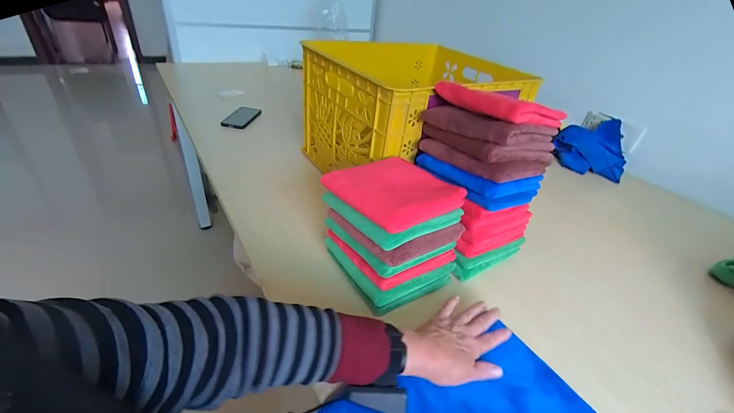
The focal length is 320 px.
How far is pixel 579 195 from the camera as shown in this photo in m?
0.95

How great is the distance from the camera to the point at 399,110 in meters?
0.58

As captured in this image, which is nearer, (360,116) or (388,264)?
(388,264)

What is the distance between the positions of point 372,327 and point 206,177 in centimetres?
176.4

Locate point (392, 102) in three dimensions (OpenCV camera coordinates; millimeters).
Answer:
(46, -182, 570)

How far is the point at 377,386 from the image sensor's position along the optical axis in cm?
36.9

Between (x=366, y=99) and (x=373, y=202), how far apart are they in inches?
10.55

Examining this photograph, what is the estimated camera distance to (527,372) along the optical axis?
442 millimetres

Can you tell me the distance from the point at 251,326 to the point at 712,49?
1.50 m

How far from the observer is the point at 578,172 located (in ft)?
3.61

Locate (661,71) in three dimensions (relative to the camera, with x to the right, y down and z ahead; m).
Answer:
(1.003, -0.459, 1.104)

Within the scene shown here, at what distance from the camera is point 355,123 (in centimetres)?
68.4

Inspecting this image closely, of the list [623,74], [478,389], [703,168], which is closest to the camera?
[478,389]

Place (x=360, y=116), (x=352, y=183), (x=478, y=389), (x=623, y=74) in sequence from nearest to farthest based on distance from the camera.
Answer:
(x=478, y=389)
(x=352, y=183)
(x=360, y=116)
(x=623, y=74)

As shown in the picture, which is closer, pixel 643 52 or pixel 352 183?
pixel 352 183

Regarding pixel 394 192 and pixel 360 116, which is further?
pixel 360 116

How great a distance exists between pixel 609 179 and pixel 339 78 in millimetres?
963

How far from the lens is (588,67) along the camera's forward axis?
1.31 m

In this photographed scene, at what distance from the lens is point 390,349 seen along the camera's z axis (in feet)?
1.20

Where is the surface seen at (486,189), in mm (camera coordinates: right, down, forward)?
(192, -28, 521)

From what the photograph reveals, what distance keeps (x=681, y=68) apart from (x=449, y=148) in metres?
1.06

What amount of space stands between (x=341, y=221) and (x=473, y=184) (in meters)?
0.23

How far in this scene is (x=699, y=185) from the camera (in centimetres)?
104.5
